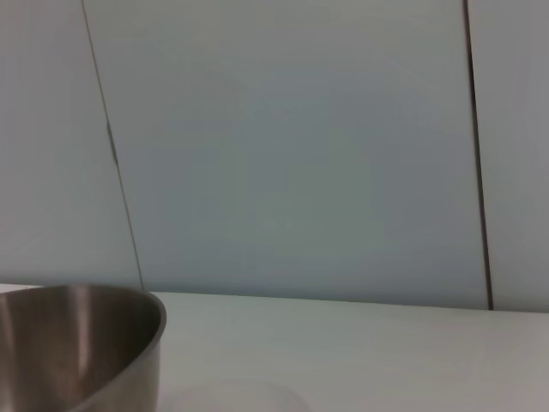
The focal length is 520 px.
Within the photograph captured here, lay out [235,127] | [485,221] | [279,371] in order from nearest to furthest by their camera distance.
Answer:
[279,371]
[485,221]
[235,127]

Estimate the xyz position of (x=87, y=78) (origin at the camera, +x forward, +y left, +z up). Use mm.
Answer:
(602, 221, 148)

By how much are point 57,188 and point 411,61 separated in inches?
18.88

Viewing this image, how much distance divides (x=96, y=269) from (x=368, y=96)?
0.434 m

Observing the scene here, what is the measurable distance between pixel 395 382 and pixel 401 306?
0.132 m

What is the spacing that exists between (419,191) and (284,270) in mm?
169

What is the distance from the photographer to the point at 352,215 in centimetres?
48.9

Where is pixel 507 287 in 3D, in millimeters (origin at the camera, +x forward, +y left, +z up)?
(439, -190, -68)

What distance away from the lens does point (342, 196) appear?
1.602 ft

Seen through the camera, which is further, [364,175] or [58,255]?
[58,255]

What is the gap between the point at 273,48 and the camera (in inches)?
18.98

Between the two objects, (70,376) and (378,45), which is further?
(378,45)

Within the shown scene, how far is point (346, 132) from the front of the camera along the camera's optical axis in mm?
470

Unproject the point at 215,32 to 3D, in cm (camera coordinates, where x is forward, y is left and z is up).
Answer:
(50.6, 6.3, 16.9)

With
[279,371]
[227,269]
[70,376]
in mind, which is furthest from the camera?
[227,269]

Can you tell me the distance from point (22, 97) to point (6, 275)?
28.4cm

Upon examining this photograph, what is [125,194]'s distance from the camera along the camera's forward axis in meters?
0.624

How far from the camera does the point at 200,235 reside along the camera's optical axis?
586mm

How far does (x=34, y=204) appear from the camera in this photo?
0.710 meters

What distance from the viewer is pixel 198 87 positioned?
53.3 cm

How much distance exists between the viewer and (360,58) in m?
0.446

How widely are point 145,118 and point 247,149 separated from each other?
13.3 centimetres
